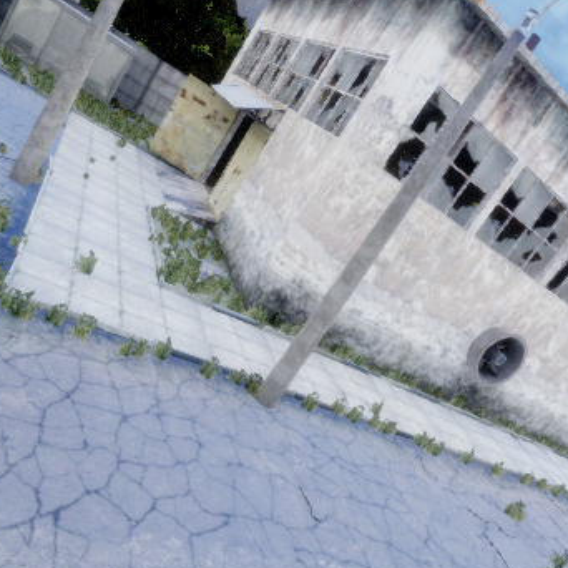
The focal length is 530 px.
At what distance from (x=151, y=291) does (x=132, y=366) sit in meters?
3.52

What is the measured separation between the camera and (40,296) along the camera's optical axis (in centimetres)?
1014

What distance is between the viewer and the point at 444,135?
9591mm

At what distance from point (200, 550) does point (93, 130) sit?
21306 mm

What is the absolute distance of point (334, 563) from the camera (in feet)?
26.1

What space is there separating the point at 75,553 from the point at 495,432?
16931 mm

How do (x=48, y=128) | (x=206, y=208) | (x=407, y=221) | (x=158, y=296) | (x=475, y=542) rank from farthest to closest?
(x=206, y=208) → (x=407, y=221) → (x=48, y=128) → (x=158, y=296) → (x=475, y=542)

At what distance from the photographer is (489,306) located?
58.0ft

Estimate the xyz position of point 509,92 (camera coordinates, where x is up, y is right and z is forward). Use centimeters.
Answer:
(536, 633, 1434)

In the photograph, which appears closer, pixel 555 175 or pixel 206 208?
pixel 555 175

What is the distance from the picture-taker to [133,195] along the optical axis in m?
19.2

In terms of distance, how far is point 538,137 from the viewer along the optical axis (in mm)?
15224

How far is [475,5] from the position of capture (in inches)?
503

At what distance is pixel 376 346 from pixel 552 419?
34.0 feet

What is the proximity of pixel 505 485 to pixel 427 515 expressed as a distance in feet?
18.0

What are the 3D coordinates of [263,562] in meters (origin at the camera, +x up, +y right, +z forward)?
(-3.80, -0.25, 7.24)

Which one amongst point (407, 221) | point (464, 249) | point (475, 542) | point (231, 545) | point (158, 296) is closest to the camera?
point (231, 545)

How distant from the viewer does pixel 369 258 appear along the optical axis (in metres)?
10.2

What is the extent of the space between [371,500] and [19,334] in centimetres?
685

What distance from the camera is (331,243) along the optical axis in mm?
15003

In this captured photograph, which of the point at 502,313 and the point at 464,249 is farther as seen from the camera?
the point at 502,313

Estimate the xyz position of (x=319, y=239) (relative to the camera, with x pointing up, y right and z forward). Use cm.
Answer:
(122, 107, 1487)

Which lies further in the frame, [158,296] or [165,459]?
[158,296]
